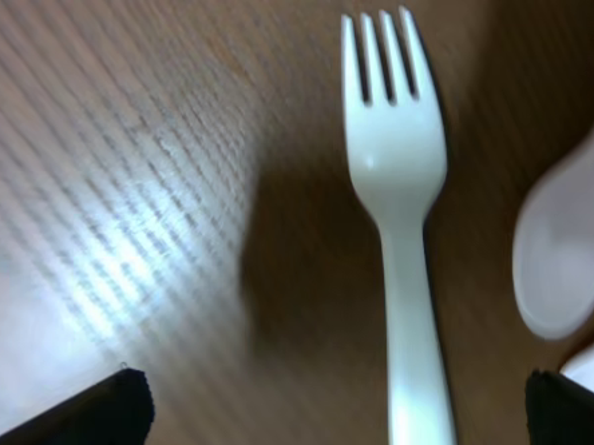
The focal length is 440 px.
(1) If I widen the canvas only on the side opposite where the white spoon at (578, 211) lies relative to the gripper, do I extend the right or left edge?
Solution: Left
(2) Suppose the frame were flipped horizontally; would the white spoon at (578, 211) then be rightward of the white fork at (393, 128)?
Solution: No
